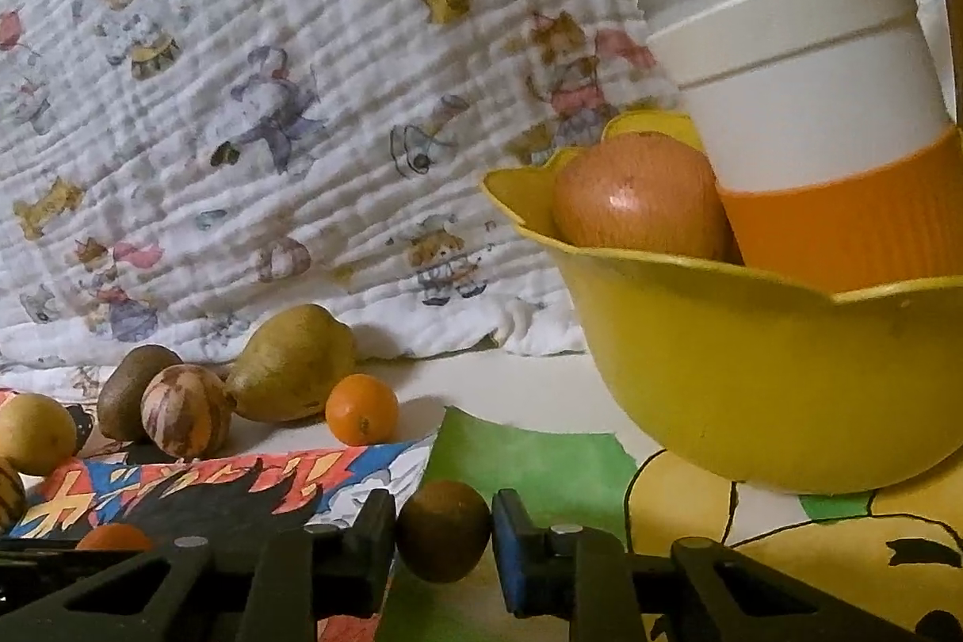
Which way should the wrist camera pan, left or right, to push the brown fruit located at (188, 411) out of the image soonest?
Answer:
Right
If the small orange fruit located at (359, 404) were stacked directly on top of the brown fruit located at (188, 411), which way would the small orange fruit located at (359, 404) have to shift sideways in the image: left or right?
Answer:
Left
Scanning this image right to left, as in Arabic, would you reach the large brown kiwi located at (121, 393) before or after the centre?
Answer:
After
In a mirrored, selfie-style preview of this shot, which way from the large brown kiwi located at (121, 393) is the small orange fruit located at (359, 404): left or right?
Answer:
Left
